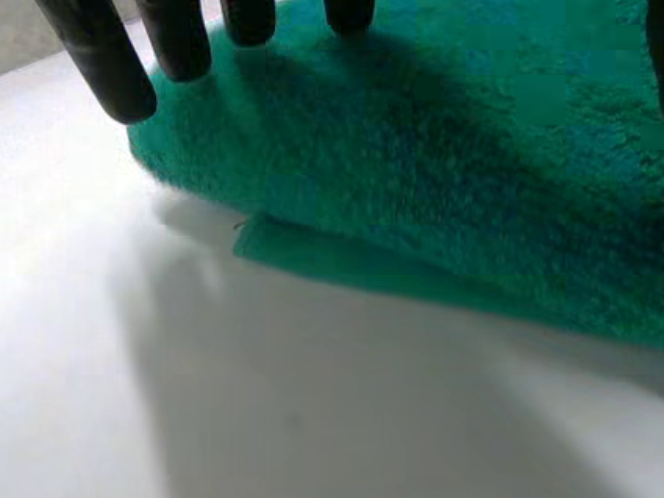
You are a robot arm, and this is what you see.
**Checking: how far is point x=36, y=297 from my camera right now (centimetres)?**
Approximately 29.1 cm

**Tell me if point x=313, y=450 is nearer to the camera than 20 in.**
Yes

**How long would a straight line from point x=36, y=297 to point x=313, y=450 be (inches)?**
Approximately 6.6 in

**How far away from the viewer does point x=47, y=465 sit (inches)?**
Approximately 8.4 in

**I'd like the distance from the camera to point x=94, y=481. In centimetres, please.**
Approximately 20.5 cm

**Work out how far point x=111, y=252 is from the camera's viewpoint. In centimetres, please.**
Approximately 30.4 cm

